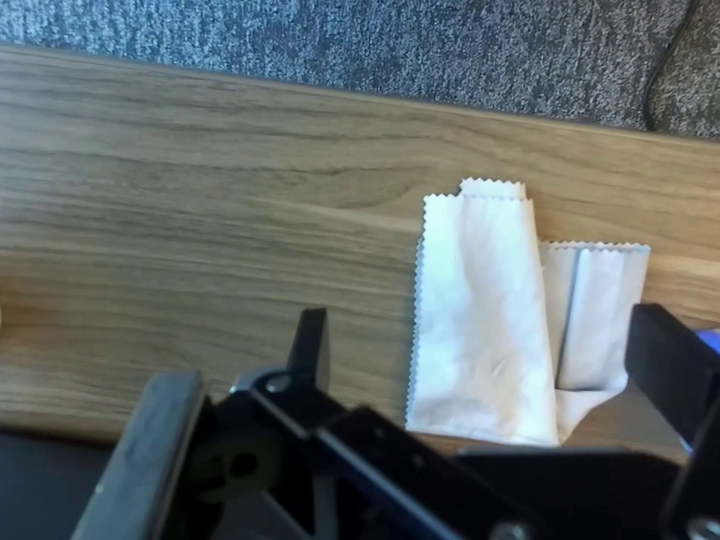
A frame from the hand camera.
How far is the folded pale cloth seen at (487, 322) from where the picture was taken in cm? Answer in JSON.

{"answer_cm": 24.8}

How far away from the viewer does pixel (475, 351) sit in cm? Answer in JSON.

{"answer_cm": 25.1}

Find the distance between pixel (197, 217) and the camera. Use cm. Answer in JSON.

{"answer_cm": 25.7}

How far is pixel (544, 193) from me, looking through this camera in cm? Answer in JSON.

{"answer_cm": 24.1}

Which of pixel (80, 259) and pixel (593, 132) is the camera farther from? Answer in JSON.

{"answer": "pixel (80, 259)"}

